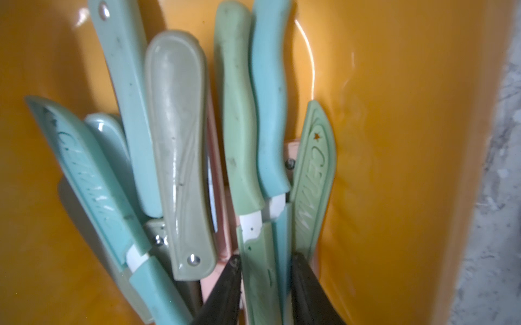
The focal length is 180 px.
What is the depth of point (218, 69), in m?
0.08
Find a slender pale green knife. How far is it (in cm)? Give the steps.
Location: (315, 168)
Edge pixels: (293, 177), (332, 184)
Size in the image = sqrt((332 - 293)^2 + (184 - 177)^2) = 40 px
Physical size ≈ 1.9 cm
Distance from the camera = focal length * physical size / size in the image = 180 * 1.9 / 40 = 8.6 cm
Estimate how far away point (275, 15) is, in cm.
7.4
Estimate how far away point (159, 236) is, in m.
0.09
